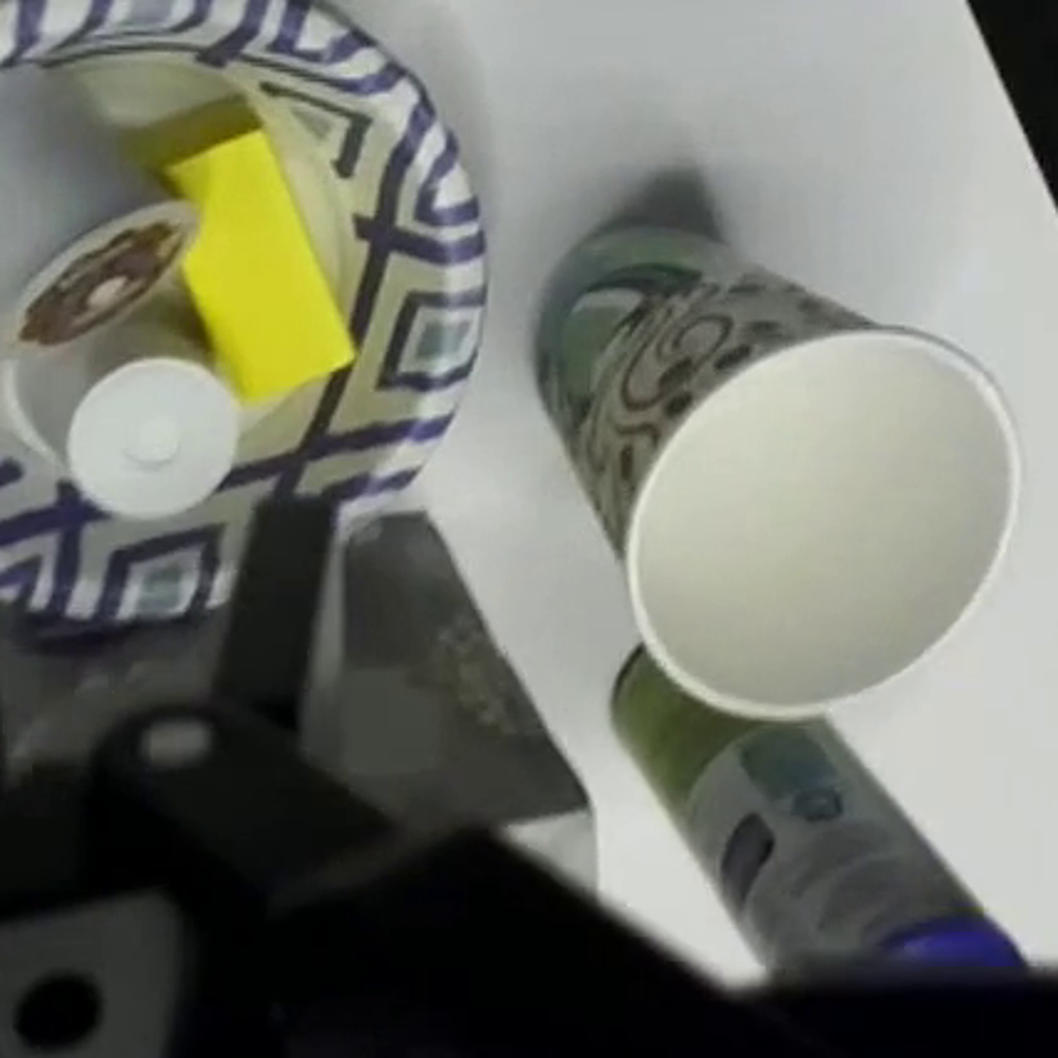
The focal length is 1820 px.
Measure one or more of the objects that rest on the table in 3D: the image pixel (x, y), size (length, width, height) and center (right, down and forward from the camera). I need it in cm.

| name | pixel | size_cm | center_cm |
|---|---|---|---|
| paper cup | [799, 494] | [8.6, 8.4, 10.6] | [4.5, -2.5, 42.5] |

